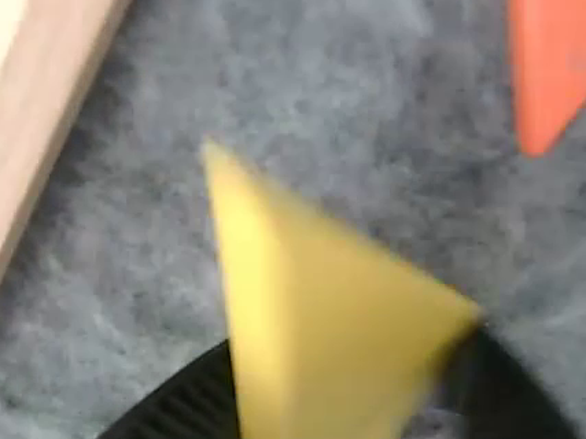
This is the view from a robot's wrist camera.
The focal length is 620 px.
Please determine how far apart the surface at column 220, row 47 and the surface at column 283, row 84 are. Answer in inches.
0.4 inches
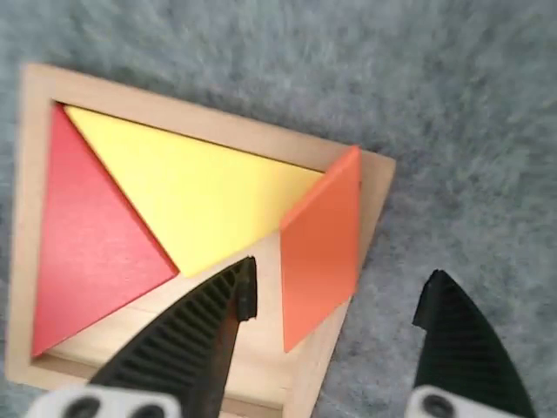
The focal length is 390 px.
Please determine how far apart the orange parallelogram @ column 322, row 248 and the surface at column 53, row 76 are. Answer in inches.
3.9 inches
